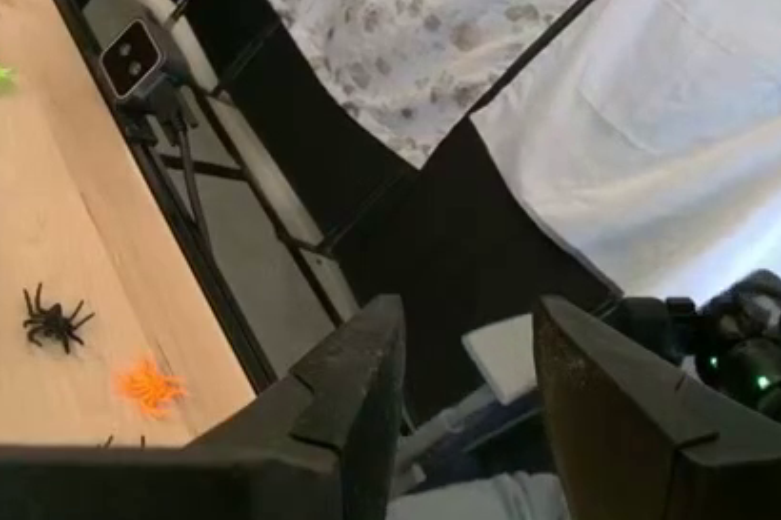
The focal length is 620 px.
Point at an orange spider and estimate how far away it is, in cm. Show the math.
Pixel: (151, 387)
Opposite edges: (133, 370), (169, 402)
Apparent size = sqrt((169 - 133)^2 + (402 - 370)^2) = 48 px
Physical size: about 2.2 cm
Depth = focal length * physical size / apparent size = 620 * 2.2 / 48 = 28.4 cm
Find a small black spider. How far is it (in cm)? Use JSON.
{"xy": [44, 320], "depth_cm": 26.2}
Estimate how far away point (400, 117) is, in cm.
237.9
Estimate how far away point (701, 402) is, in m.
0.068
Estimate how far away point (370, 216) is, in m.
2.337
